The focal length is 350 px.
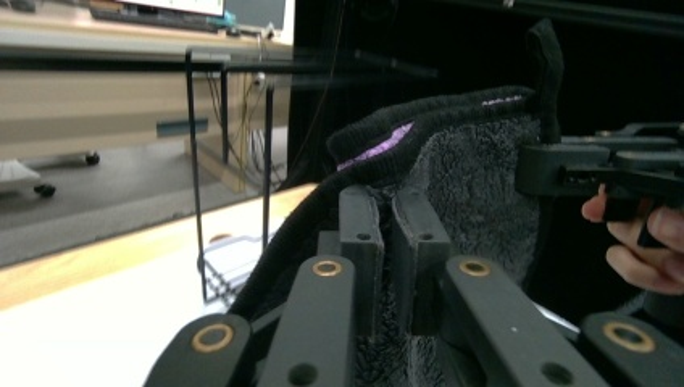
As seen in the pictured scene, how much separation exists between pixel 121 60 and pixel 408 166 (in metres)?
1.028

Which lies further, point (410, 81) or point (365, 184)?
point (410, 81)

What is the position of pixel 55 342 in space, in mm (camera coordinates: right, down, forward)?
(-257, 135, 313)

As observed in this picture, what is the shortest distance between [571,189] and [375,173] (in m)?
0.112

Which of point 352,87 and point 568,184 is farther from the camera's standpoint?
point 352,87

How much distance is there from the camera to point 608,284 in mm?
1041

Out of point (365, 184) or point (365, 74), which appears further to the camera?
point (365, 74)

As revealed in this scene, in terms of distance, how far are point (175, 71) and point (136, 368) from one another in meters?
0.910

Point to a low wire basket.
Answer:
(229, 266)

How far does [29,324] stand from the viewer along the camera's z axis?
12.73 inches

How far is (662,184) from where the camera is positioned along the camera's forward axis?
0.144m

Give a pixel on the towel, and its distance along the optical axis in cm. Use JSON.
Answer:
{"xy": [475, 176], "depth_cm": 15.4}

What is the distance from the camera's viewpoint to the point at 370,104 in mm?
1432

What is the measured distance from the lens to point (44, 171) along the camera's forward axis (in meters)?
1.618

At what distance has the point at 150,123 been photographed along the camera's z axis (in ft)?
4.398

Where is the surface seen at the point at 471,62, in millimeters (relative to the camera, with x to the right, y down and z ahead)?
(431, -430, 1143)

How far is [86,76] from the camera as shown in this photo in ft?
3.742

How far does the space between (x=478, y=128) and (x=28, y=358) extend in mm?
395

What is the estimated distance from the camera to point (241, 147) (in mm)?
1621
